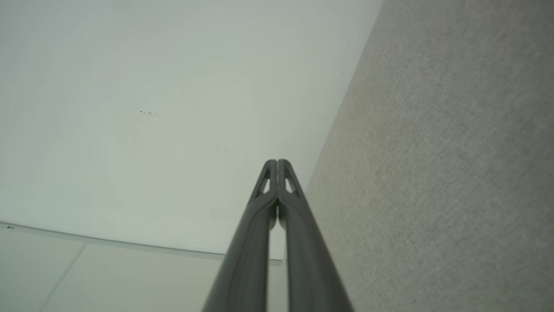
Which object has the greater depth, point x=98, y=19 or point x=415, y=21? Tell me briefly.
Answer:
Point x=98, y=19 is further away.
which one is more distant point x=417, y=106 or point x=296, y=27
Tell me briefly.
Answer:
Farther: point x=296, y=27
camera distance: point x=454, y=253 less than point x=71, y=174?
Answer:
Yes
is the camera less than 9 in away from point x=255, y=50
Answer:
No
